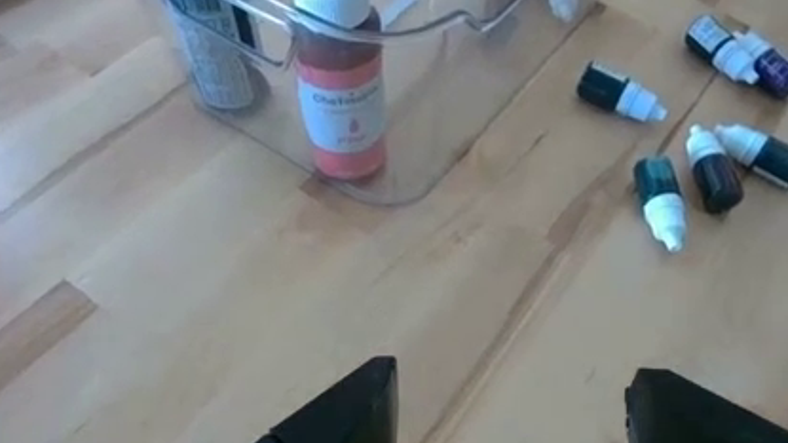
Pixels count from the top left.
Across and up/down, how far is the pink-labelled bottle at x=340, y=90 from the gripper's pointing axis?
59 millimeters left; 43 millimeters up.

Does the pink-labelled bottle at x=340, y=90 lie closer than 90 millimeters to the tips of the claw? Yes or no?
No.

